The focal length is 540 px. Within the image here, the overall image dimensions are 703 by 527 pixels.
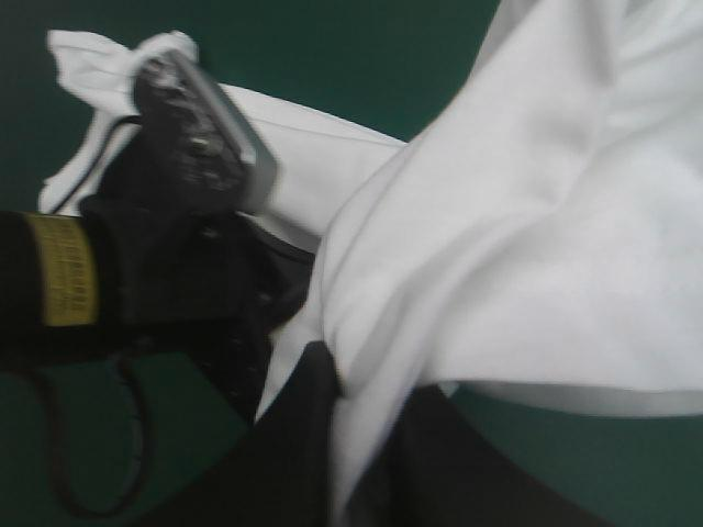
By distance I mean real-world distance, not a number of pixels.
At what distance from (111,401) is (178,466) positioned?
0.271 feet

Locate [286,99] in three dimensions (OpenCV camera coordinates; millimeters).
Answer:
(-42, -92, 358)

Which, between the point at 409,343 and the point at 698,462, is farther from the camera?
the point at 698,462

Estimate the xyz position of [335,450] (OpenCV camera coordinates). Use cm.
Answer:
(-0.3, 3.7, 9.6)

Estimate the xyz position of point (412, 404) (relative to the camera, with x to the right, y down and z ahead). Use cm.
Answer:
(1.0, 2.8, 9.0)

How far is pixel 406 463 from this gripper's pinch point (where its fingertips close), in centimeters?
4.4

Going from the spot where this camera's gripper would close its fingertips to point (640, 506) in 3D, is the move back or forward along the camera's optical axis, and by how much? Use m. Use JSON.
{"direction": "forward", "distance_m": 0.115}

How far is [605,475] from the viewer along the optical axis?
0.246 m

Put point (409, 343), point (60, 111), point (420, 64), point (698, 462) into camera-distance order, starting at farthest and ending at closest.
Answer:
1. point (60, 111)
2. point (420, 64)
3. point (698, 462)
4. point (409, 343)

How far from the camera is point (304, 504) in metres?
0.064

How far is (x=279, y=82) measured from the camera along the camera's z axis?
14.30 inches

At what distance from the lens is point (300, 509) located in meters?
0.062

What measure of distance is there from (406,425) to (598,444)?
204 millimetres

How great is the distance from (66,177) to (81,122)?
5.2 cm

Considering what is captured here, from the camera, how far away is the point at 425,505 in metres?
0.066

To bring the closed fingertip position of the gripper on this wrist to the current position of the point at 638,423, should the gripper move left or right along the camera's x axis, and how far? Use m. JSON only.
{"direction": "right", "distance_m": 0.125}

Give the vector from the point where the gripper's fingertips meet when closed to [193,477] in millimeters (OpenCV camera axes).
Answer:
(-103, 123, 232)

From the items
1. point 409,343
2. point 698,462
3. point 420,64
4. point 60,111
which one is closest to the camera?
point 409,343

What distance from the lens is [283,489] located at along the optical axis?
0.067 m

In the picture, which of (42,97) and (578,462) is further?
(42,97)

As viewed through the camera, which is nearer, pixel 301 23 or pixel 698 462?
pixel 698 462

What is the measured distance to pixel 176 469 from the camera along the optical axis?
0.363 m

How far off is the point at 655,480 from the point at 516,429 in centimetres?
6.0

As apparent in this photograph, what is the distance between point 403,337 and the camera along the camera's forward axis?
11.2 centimetres

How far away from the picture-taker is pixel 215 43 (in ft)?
1.303

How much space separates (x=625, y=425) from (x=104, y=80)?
1.270 feet

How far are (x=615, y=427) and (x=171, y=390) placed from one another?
0.271 meters
